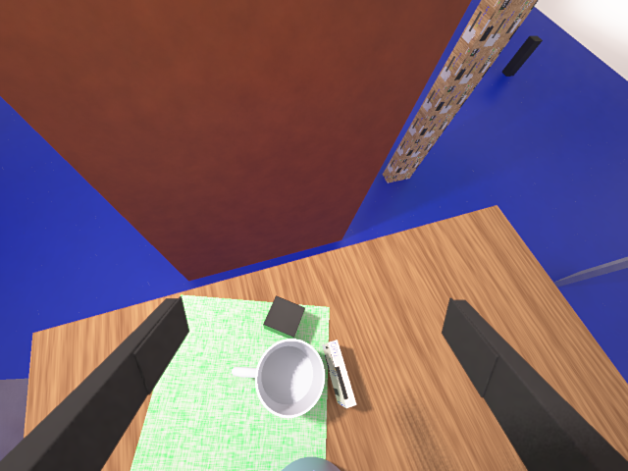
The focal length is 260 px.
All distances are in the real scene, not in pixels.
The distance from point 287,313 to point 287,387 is 9.7 centimeters.
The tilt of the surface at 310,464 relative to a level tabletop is 90 degrees.
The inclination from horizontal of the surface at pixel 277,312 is 0 degrees.
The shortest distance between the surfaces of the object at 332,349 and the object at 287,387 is 1.8 centimeters.
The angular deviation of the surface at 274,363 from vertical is 90 degrees.
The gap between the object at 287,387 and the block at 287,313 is 0.5 centimeters.
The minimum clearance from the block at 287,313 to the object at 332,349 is 4.3 centimeters.
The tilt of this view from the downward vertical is 28 degrees.
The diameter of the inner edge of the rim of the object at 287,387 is 7.3 centimeters.
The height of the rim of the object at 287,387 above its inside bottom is 7.3 centimeters.
